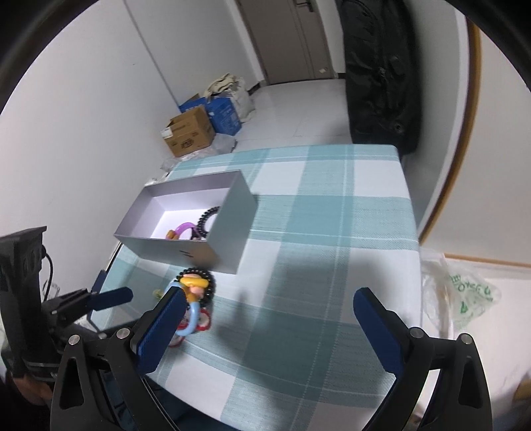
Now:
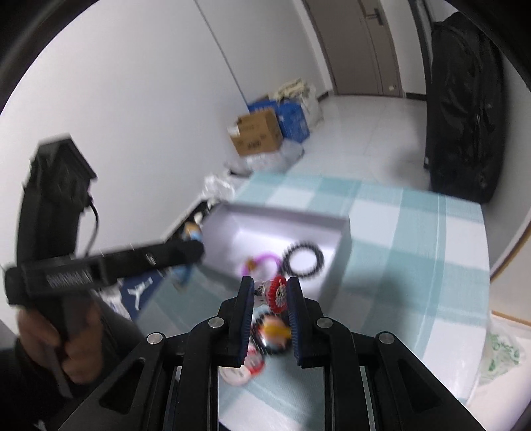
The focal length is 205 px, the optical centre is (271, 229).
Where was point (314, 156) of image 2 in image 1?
[247, 145]
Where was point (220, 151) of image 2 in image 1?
[156, 155]
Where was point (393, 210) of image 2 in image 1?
[299, 164]
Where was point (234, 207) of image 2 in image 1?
[154, 188]
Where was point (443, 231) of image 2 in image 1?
[351, 172]
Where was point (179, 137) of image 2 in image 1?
[116, 147]
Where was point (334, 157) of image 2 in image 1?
[266, 143]
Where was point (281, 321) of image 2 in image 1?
[197, 274]
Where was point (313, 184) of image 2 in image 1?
[227, 159]
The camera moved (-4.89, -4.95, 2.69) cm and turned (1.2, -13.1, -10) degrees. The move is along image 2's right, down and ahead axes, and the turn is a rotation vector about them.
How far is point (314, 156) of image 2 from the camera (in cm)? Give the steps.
Match in image 1: (247, 145)
Lens distortion: too large to triangulate
Depth ≈ 120.4 cm
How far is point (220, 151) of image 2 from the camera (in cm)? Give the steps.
Match in image 1: (156, 155)
Lens distortion: too large to triangulate
Depth ≈ 117.6 cm
